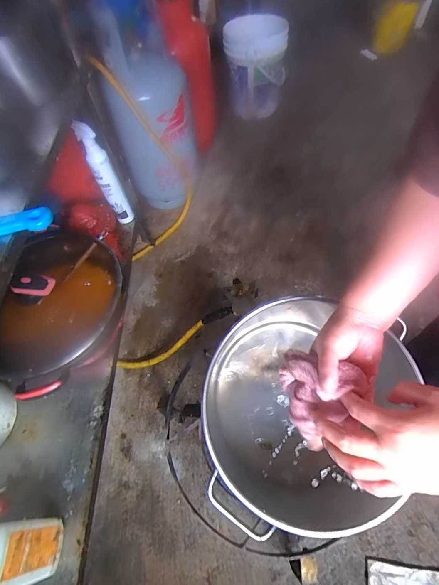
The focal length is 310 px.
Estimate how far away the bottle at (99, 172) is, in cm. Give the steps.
Edges: (79, 121), (127, 224)
True span ≈ 34.5 cm
Span in the image = sqrt((127 - 79)^2 + (224 - 121)^2) = 114 px
Distance from the camera = focal length * true span / span in the image = 310 * 34.5 / 114 = 93.8 cm
